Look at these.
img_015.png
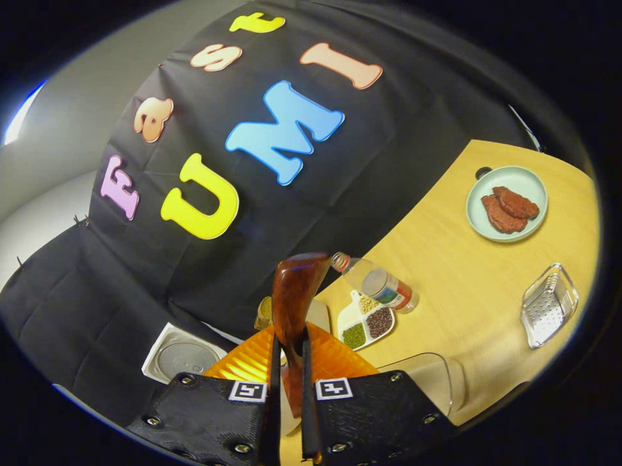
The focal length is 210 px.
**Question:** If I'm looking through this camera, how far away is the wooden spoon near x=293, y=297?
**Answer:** 95 mm

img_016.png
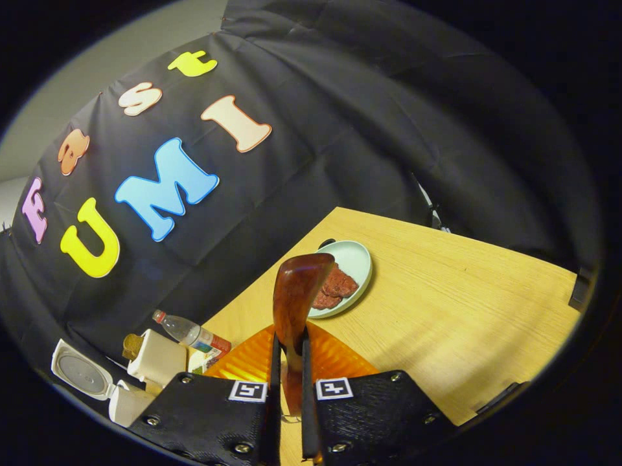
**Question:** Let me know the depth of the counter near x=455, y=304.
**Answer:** 198 mm

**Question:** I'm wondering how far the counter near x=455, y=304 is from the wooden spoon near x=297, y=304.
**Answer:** 222 mm

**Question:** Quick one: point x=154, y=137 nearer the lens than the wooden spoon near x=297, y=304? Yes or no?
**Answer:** no

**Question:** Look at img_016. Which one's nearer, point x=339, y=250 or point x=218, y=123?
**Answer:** point x=339, y=250

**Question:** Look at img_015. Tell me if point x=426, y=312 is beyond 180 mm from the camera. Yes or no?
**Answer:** yes

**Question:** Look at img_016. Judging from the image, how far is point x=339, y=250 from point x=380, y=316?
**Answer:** 188 mm

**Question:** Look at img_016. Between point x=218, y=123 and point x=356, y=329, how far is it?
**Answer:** 821 mm

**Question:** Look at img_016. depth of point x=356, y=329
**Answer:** 274 mm

